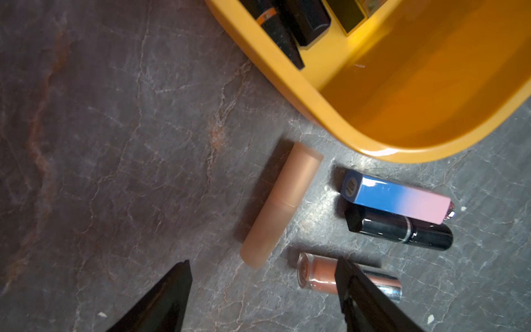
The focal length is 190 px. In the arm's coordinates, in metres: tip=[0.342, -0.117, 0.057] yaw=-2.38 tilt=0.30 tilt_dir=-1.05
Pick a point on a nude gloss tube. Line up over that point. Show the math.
Nude gloss tube: at (315, 274)
Spot straight below the gripper: (260, 236)
Error right in the image: about 0.039 m
Error up in the image: about -0.029 m
Image right, in the arm's axes = (cos(yaw), sin(yaw)) = (cos(-2.38), sin(-2.38)) = (-0.724, -0.690)
Image up, in the arm's axes = (-sin(yaw), cos(yaw)) = (0.690, -0.724)
Move = error right * image right + error up * image up = 0.039 * (-0.724, -0.690) + (-0.029) * (0.690, -0.724) = (-0.048, -0.006) m
Goal = tip + move = (0.342, -0.117) + (-0.048, -0.006) = (0.294, -0.123) m
Distance to move = sqrt((-0.048)^2 + (-0.006)^2) = 0.048 m
Lined up to begin with (within 0.02 m)? 0.048 >= 0.02, so no
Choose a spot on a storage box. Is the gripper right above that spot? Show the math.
Storage box: at (312, 100)
Spot straight below the gripper: (260, 236)
Error right in the image: about 0.015 m
Error up in the image: about 0.075 m
Image right, in the arm's axes = (cos(yaw), sin(yaw)) = (cos(-2.38), sin(-2.38)) = (-0.724, -0.690)
Image up, in the arm's axes = (-sin(yaw), cos(yaw)) = (0.690, -0.724)
Move = error right * image right + error up * image up = 0.015 * (-0.724, -0.690) + 0.075 * (0.690, -0.724) = (0.041, -0.065) m
Goal = tip + move = (0.342, -0.117) + (0.041, -0.065) = (0.383, -0.182) m
Distance to move = sqrt(0.041^2 + (-0.065)^2) = 0.077 m
Lined up (within 0.02 m)? 0.077 >= 0.02, so no
